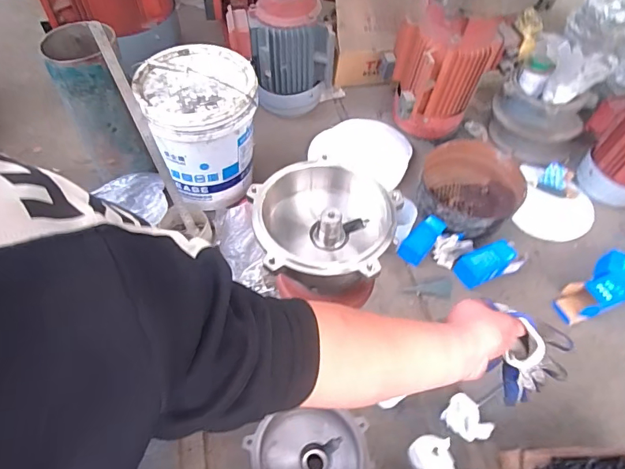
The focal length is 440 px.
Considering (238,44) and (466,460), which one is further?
(238,44)

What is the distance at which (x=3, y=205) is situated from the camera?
0.576 ft

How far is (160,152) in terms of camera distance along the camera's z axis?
3.211 feet

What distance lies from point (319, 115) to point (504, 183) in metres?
0.570

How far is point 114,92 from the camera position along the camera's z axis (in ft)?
2.894

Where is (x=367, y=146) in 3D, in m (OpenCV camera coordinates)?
(0.164, -0.267, 1.343)

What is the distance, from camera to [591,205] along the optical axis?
4.065 feet

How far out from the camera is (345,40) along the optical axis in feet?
4.667

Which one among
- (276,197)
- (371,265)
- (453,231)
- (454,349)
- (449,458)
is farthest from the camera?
(453,231)

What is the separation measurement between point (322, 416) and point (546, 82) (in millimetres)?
1011

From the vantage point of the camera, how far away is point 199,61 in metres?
1.012

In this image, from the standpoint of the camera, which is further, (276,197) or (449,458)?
(449,458)

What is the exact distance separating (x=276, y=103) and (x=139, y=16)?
49.5cm

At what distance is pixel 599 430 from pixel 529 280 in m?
0.352

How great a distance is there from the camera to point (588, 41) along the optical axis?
154.3 cm

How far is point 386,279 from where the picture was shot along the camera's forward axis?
1.066 metres

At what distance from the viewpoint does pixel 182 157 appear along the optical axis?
97.8 cm

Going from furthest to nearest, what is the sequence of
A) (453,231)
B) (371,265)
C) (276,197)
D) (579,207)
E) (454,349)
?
(579,207), (453,231), (276,197), (371,265), (454,349)

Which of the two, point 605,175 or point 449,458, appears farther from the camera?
point 605,175

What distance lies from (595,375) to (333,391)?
2.628 feet

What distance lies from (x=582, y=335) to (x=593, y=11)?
113.8 cm

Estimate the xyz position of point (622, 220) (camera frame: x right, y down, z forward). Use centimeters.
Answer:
(81.7, -3.6, 122.9)

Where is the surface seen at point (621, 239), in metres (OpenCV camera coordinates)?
(0.799, 0.013, 1.208)
